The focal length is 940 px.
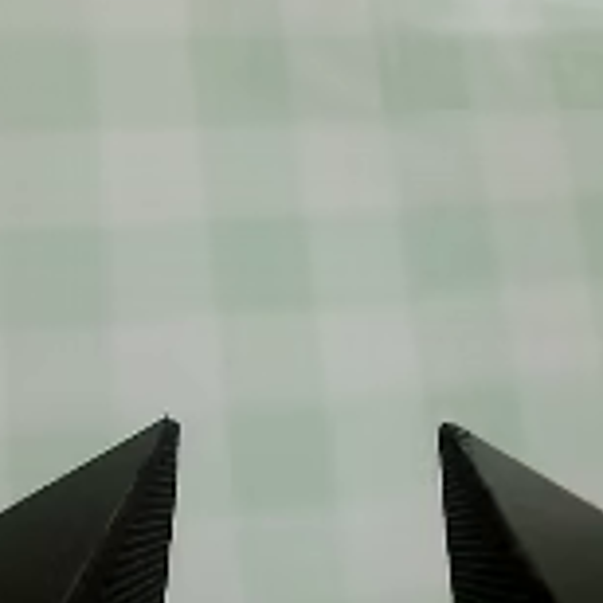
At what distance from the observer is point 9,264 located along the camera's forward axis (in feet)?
1.123

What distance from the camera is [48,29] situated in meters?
0.362

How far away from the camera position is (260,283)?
357mm

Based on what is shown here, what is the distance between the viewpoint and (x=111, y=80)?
1.187 ft

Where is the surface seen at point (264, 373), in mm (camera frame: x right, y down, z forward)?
(-14, 27, 351)

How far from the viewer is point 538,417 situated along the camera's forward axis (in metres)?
0.367

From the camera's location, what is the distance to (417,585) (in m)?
0.346

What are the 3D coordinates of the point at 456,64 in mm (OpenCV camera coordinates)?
(64, -98, 390)

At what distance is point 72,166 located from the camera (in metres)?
0.353

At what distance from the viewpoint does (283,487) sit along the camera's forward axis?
0.344m

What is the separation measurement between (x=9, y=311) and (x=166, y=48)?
0.118 metres

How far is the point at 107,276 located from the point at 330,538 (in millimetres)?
126

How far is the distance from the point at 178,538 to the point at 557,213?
198mm

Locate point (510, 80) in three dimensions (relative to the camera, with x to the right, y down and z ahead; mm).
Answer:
(88, -93, 393)

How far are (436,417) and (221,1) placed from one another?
0.606ft

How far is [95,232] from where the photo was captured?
13.76 inches

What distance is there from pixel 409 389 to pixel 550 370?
59 mm
